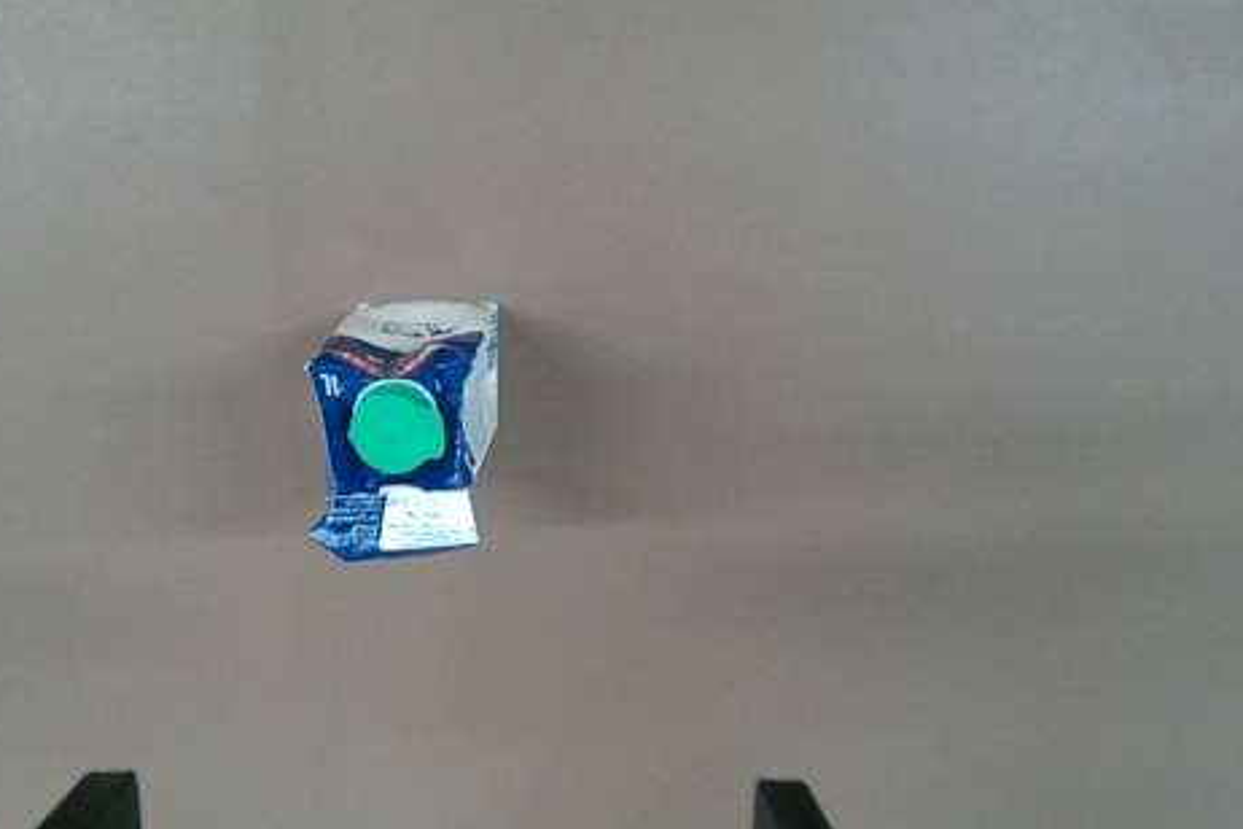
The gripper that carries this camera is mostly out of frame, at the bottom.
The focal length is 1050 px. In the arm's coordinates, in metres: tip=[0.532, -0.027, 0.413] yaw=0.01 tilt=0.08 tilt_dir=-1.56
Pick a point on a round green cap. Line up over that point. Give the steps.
Round green cap: pixel (396, 421)
Where the gripper would land: (495, 415)
Offset right in the image ≈ -0.033 m
Offset up in the image ≈ 0.021 m
Image right, in the arm's axes = (cos(yaw), sin(yaw)) = (cos(0.01), sin(0.01)) = (1.000, 0.010)
Image up, in the arm's axes = (-sin(yaw), cos(yaw)) = (-0.010, 1.000)
Move = offset right × image right + offset up × image up = -0.033 × (1.000, 0.010) + 0.021 × (-0.010, 1.000) = (-0.033, 0.021) m
Goal = tip + move = (0.532, -0.027) + (-0.033, 0.021) = (0.499, -0.006) m
Distance to move = √((-0.033)² + 0.021²) = 0.039 m
Lined up to begin with (within 0.02 m)? 0.039 ≥ 0.02, so no
